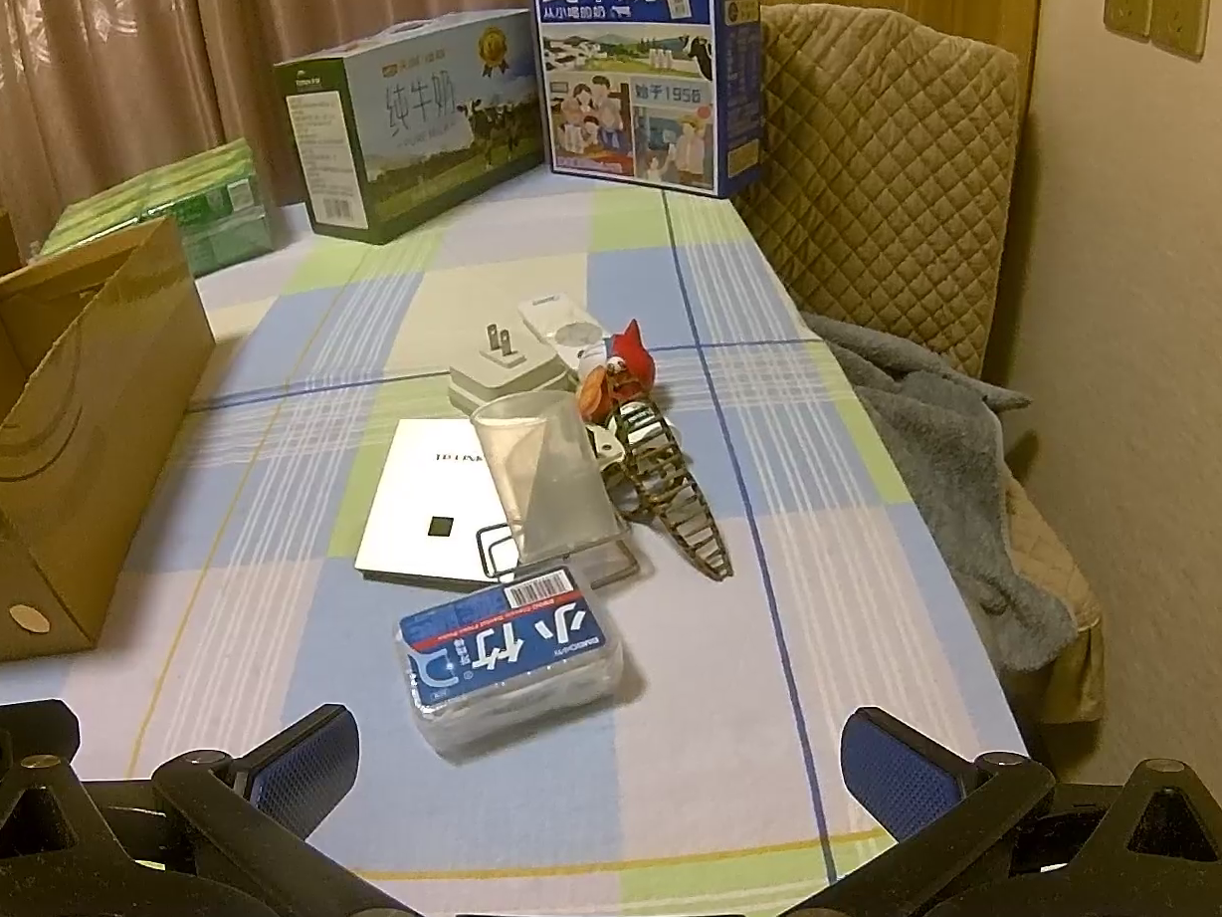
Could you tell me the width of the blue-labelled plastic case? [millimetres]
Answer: 59 millimetres
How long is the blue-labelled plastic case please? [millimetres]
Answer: 84 millimetres
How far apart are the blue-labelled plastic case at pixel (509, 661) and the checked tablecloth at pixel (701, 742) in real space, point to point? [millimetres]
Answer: 82 millimetres
